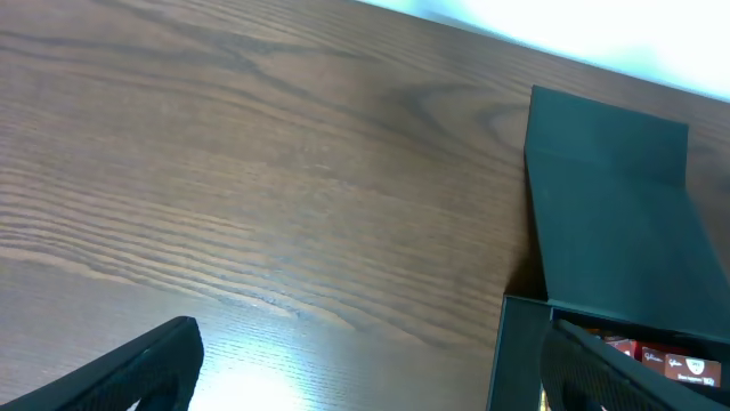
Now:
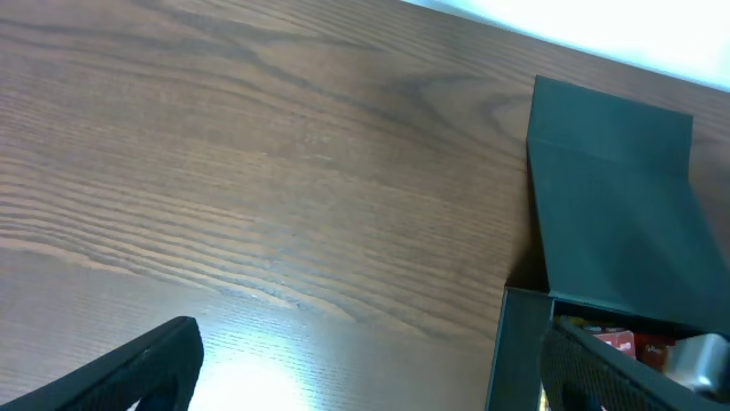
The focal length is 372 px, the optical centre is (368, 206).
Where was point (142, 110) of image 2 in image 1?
[143, 120]
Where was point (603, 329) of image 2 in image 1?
[602, 338]
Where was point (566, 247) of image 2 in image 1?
[564, 256]
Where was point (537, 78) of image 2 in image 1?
[534, 88]
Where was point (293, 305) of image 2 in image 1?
[293, 314]
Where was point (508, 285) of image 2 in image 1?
[506, 294]
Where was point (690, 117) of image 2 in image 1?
[686, 126]
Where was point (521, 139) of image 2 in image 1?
[519, 148]
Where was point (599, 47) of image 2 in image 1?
[595, 57]
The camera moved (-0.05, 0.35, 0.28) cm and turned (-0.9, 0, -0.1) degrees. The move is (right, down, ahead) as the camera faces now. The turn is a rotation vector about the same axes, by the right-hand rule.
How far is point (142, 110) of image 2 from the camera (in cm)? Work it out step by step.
In image 1: (143, 120)
Lens distortion: small
With the camera's turn undone = (143, 120) rotated by (0.9, 0, 0.1) degrees = (142, 113)
Shift in y = 113 − 110 = 3 px, too small to triangulate
Depth ≈ 37.4 cm
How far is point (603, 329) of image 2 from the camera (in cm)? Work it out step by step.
In image 1: (602, 338)
Lens distortion: small
With the camera's turn undone = (602, 338) rotated by (0.9, 0, 0.1) degrees = (601, 332)
Shift in y = 332 − 329 = 3 px, too small to triangulate
Depth ≈ 33.2 cm
